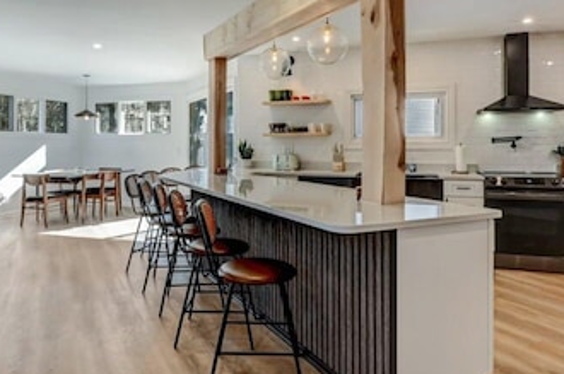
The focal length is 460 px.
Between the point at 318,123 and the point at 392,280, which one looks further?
the point at 318,123

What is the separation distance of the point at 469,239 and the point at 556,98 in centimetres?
374

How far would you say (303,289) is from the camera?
9.21 ft

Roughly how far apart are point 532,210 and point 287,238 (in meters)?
3.00

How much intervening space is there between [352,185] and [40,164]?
6.59 metres

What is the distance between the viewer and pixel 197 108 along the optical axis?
833 centimetres

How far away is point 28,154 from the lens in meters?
8.49

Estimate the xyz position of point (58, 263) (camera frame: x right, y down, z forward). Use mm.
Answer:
(-2341, 785, 4743)

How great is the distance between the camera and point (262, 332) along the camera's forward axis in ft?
10.3

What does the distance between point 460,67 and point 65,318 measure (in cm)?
477

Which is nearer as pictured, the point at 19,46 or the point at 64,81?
the point at 19,46

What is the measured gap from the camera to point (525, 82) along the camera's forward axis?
507cm

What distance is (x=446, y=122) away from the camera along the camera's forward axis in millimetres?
5443

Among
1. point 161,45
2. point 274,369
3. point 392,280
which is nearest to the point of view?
point 392,280

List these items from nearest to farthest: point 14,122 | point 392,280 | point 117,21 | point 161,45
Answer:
point 392,280 < point 117,21 < point 161,45 < point 14,122

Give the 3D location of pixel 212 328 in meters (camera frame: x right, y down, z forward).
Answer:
(-0.48, 0.94, 3.18)

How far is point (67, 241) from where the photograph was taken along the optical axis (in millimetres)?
5834

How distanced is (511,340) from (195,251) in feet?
6.78

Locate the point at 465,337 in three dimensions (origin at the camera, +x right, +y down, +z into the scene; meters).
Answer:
(0.85, 0.69, 2.27)

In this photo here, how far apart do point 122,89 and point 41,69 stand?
1884mm

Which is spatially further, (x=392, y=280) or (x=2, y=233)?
(x=2, y=233)

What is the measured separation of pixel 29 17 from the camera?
433cm

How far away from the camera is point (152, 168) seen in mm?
9153
